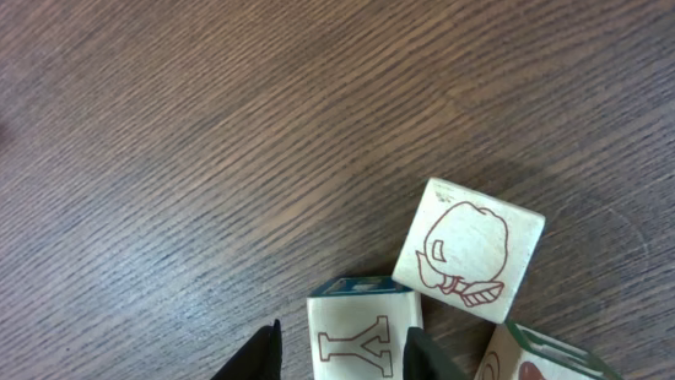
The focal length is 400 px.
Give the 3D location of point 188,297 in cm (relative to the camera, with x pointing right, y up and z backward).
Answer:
(-5.6, -4.1, -15.0)

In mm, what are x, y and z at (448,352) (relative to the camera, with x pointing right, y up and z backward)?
(37, -53, -128)

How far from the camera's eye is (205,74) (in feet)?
0.49

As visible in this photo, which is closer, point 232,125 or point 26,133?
point 232,125

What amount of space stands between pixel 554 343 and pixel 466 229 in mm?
48

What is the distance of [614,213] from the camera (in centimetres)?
11.9

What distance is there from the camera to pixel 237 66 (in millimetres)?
148

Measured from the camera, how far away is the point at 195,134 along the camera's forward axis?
0.15 metres

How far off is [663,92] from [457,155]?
6.2 cm

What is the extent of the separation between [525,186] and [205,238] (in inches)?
4.45

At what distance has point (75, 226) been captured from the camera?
0.16 metres

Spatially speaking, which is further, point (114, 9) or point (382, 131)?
point (114, 9)

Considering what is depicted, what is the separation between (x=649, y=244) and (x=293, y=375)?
122 millimetres

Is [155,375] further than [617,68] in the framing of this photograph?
Yes

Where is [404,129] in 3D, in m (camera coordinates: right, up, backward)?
(0.022, 0.020, -0.133)

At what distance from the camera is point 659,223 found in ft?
0.38

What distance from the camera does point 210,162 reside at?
0.15 m

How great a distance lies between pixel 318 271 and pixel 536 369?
0.07 m

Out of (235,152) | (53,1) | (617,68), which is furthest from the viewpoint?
(53,1)

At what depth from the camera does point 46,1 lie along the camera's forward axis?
0.552 ft

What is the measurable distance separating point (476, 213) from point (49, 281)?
17.1 centimetres

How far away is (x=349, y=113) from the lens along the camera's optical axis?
0.452 ft

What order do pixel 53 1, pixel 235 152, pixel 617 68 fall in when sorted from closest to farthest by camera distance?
pixel 617 68, pixel 235 152, pixel 53 1
